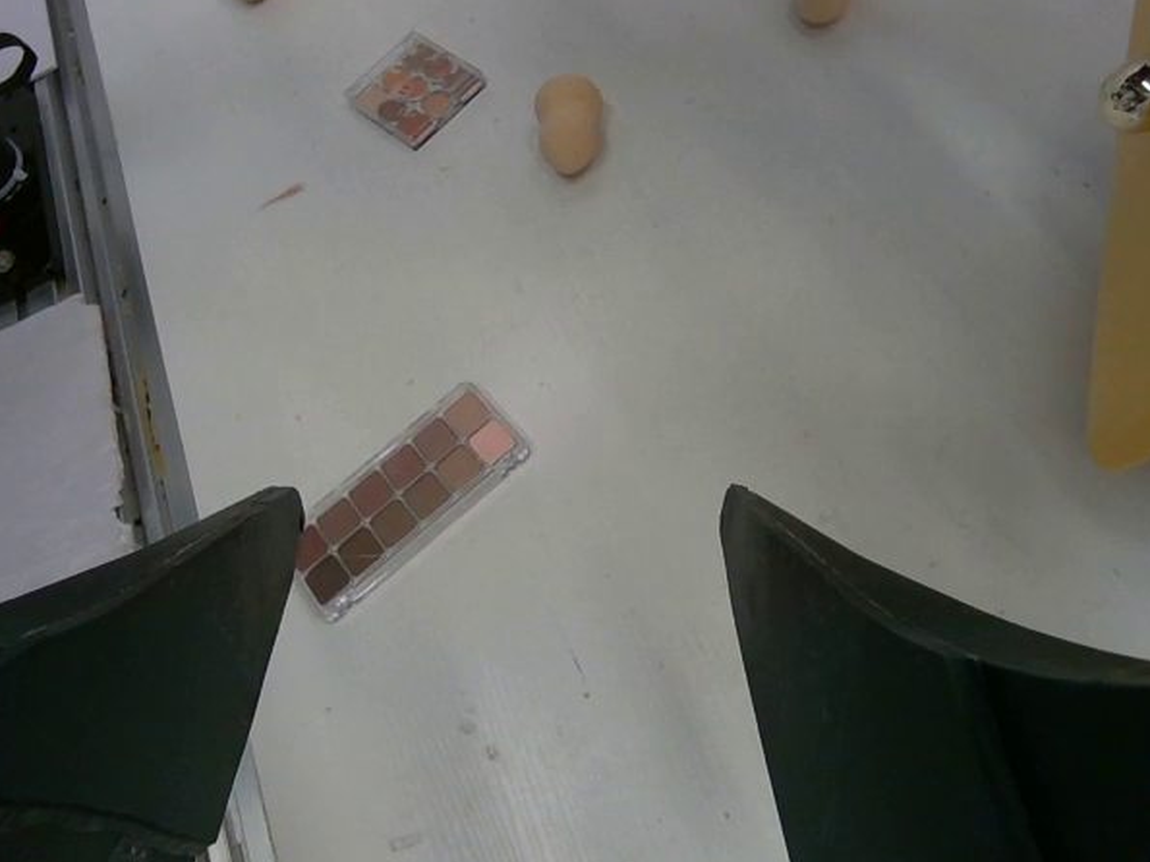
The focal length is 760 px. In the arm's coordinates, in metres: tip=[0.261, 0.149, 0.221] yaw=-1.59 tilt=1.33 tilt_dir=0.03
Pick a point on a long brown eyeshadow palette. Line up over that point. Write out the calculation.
Long brown eyeshadow palette: pixel (445, 462)
Spot straight below the gripper: (614, 658)
Gap right in the picture ≈ -0.083 m
Gap up in the picture ≈ 0.096 m
Picture right, in the arm's axes = (cos(yaw), sin(yaw)) = (cos(-1.59), sin(-1.59)) = (-0.019, -1.000)
Picture up, in the arm's axes = (-sin(yaw), cos(yaw)) = (1.000, -0.019)
Move = gap right × picture right + gap up × picture up = -0.083 × (-0.019, -1.000) + 0.096 × (1.000, -0.019) = (0.098, 0.081) m
New position = tip + move = (0.261, 0.149) + (0.098, 0.081) = (0.359, 0.230) m
Length of the move = √(0.098² + 0.081²) = 0.127 m
Lined up before moving (within 0.02 m)? 0.127 ≥ 0.02, so no
